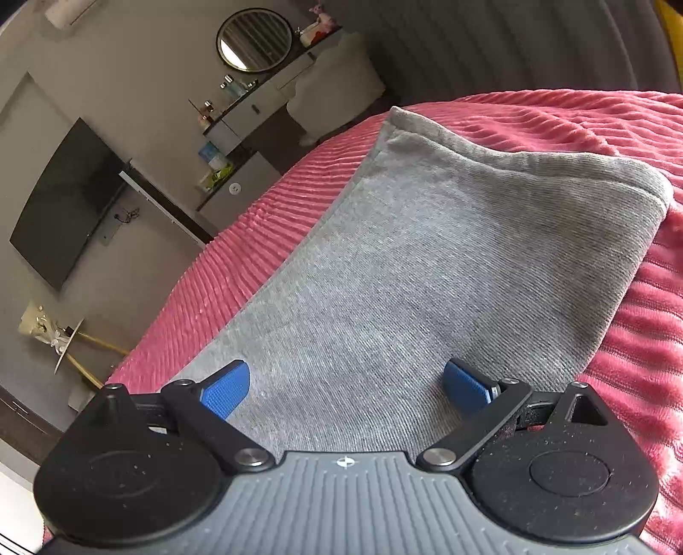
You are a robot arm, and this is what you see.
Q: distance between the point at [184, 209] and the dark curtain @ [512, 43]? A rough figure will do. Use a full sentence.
The segment joining the point at [184, 209] and the dark curtain @ [512, 43] has a length of 157 cm.
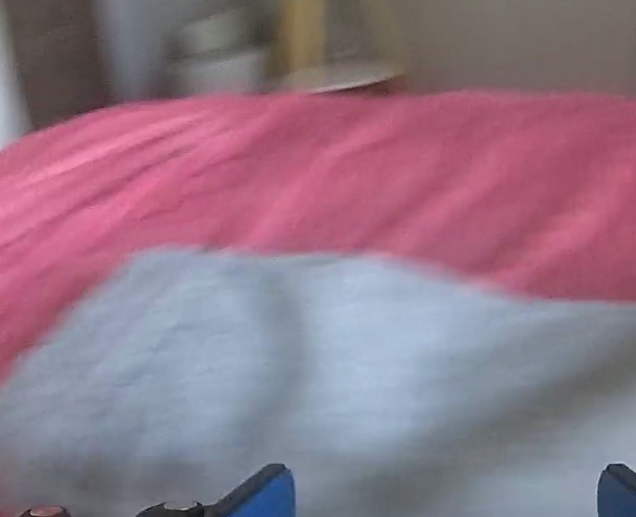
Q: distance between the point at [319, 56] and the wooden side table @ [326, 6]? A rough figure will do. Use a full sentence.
The segment joining the point at [319, 56] and the wooden side table @ [326, 6] has a length of 19 cm.
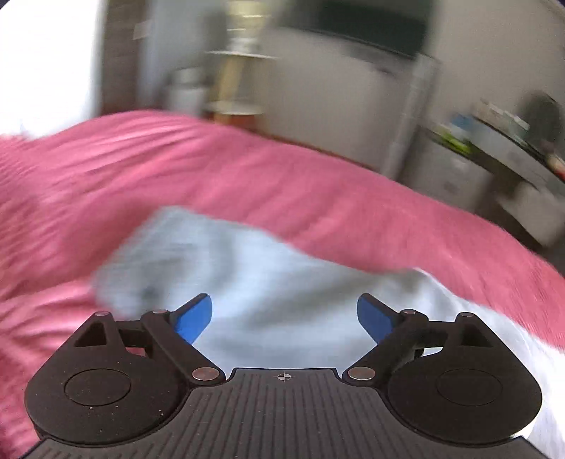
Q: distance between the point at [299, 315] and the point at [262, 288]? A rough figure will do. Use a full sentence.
The segment joining the point at [299, 315] and the point at [262, 288] has a length of 5 cm.
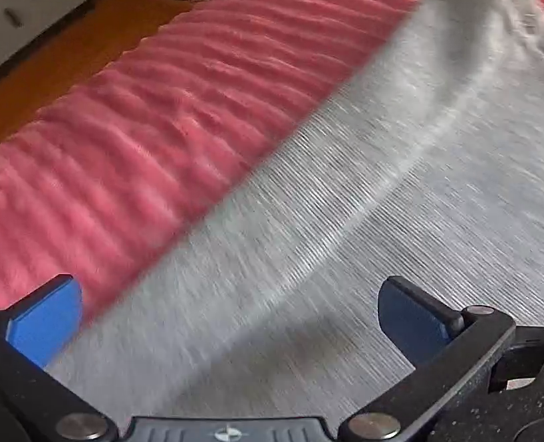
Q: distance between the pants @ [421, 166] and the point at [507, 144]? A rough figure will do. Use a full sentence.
The segment joining the pants @ [421, 166] and the point at [507, 144] has a length of 4 cm.
